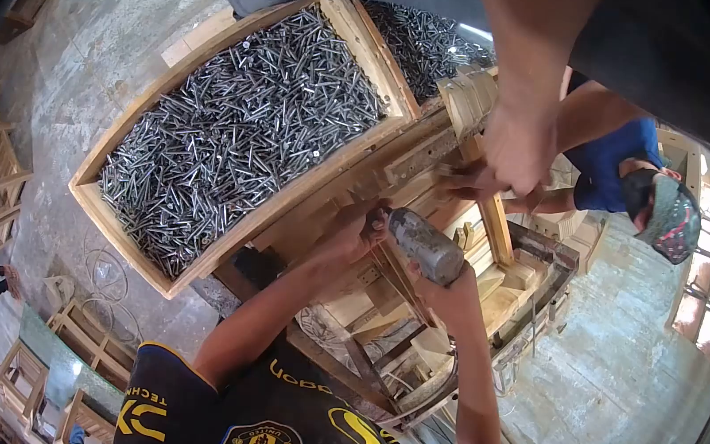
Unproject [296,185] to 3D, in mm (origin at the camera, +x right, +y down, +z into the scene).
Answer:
(-62, -39, 285)

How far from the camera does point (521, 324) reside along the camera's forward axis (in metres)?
0.762

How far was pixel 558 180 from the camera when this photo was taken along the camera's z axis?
7.500ft

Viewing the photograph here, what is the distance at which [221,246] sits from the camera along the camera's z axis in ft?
0.887

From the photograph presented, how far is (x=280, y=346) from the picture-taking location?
36.9 centimetres

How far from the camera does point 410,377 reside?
2086 mm

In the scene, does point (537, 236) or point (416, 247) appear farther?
point (537, 236)

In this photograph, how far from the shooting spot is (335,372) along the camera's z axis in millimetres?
596

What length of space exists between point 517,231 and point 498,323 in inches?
23.17

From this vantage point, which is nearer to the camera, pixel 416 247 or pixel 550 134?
pixel 550 134

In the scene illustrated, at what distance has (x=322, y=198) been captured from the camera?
0.326 m

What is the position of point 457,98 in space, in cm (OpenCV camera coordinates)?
(12.1, -14.8, 28.5)

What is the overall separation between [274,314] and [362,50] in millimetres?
329

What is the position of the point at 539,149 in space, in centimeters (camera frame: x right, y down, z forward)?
(16.5, -6.9, 19.7)

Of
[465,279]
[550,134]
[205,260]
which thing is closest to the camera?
[550,134]

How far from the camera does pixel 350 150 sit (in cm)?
28.8

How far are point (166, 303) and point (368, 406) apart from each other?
4.312ft

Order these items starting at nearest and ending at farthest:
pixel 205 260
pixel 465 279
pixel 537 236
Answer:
1. pixel 205 260
2. pixel 465 279
3. pixel 537 236

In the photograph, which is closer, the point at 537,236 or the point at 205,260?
the point at 205,260

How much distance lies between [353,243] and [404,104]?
19.2cm

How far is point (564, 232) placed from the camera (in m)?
1.952

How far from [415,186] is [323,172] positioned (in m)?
0.288

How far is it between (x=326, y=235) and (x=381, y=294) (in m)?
0.600
